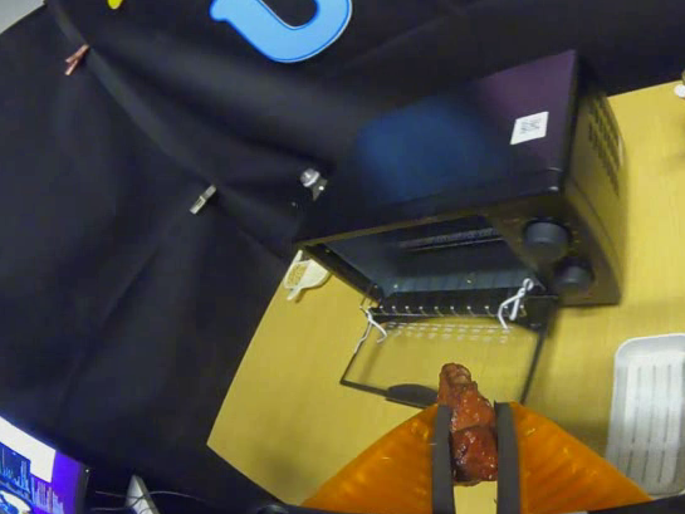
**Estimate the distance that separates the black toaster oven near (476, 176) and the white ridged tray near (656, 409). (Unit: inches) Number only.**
10.2

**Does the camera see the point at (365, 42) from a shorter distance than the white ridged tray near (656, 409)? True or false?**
False.

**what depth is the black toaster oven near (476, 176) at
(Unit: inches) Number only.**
12.0

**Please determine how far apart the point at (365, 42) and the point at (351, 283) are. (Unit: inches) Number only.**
22.1

